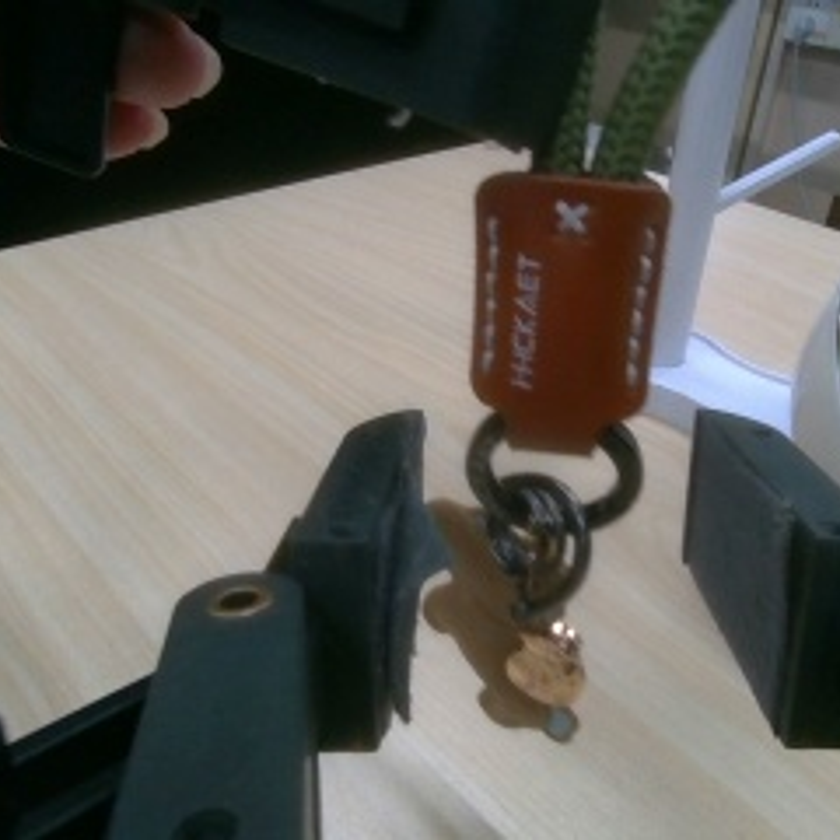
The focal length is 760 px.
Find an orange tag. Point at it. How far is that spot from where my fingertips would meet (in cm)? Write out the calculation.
Where the fingertips would meet: at (548, 464), depth ≈ 11.2 cm
Orange tag: at (568, 236), depth ≈ 9.0 cm
Ahead = object depth - fingertip depth = 9.0 - 11.2 = -2.2 cm
Right of the fingertips ≈ 0.1 cm
Down from the fingertips ≈ -2.8 cm
Distance = √(ahead² + right² + down²) = √((-2.2)² + 0.1² + (-2.8)²) = 3.6 cm
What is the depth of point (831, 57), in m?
1.490
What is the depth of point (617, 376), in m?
0.097
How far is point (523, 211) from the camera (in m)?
0.090
